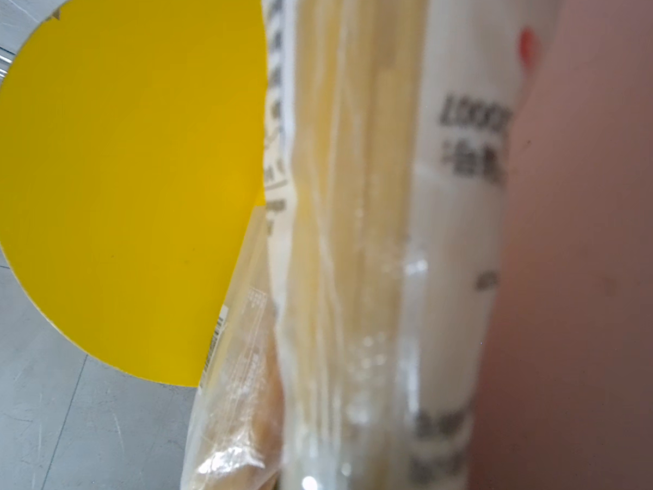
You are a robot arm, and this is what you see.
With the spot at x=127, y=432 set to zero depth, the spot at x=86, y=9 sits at -542 millimeters.
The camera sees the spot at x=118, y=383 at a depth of 699 millimeters.
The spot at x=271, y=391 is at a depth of 135 millimeters.
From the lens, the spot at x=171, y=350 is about 189 millimeters away.
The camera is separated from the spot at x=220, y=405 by 140 millimeters.
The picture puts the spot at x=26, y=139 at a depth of 157 millimeters.
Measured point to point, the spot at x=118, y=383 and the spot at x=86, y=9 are 684 millimeters apart.
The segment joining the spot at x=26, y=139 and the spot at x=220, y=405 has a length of 126 millimeters.
